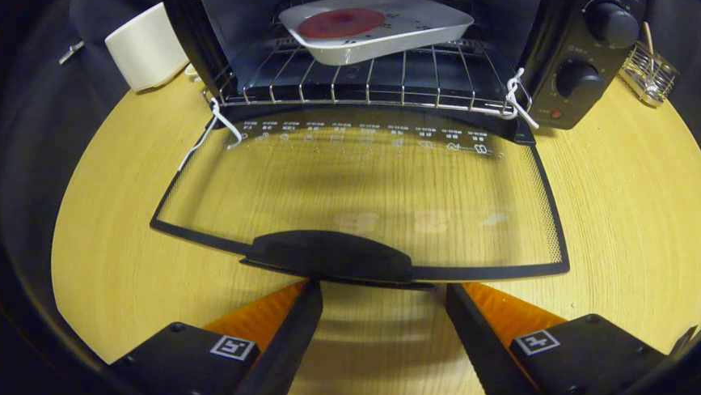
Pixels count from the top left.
Question: At what distance from the camera does pixel x=459, y=124 appear (millimeters)? Roughly is fine. Just the number.
Answer: 201

Question: At what distance from the camera does pixel x=183, y=157 appear (millimeters)? Roughly is fine. Just the number.
Answer: 226

Question: At what distance from the camera does pixel x=437, y=212 appear (millimeters)? Roughly is fine. Just the number.
Answer: 169

Question: At what distance from the camera does pixel x=271, y=116 appear (millimeters)? Roughly is fine. Just the number.
Answer: 226

Question: At what distance from the camera does pixel x=434, y=298 appear (millimeters)? Roughly is fine. Just the number.
Answer: 147

Question: At what distance from the camera does pixel x=314, y=209 appear (millimeters)? Roughly is fine. Just the number.
Answer: 180

Question: What distance is pixel x=589, y=96 from the camera at (millimeters)? Roughly is fine. Just the number.
Answer: 117

